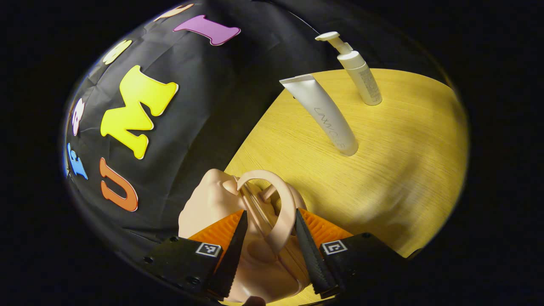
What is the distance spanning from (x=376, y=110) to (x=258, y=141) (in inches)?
14.37

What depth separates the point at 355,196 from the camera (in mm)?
171

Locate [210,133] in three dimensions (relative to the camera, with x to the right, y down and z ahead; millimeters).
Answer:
(-215, -86, 439)

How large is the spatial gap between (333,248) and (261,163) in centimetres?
33.9

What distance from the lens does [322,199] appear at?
20.8 centimetres

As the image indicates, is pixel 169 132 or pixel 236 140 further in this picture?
pixel 236 140

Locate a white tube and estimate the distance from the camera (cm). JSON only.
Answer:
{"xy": [327, 117], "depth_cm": 14.8}

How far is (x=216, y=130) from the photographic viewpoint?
17.58 inches

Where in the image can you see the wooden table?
[403,148]

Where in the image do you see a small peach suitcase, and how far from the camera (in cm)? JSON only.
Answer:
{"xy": [212, 204], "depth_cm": 14.6}

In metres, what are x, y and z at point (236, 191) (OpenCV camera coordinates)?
(-0.049, 0.059, 0.180)

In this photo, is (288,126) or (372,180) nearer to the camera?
(372,180)

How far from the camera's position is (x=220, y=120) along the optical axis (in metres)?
0.437

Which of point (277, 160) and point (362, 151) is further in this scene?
point (277, 160)

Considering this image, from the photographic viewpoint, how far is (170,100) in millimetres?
322

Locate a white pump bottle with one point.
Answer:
[361, 76]

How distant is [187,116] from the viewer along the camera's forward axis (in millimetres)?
376

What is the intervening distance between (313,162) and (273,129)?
0.690ft

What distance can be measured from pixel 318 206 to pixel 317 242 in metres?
0.147

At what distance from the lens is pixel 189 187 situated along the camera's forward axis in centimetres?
47.7

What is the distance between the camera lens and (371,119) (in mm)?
203
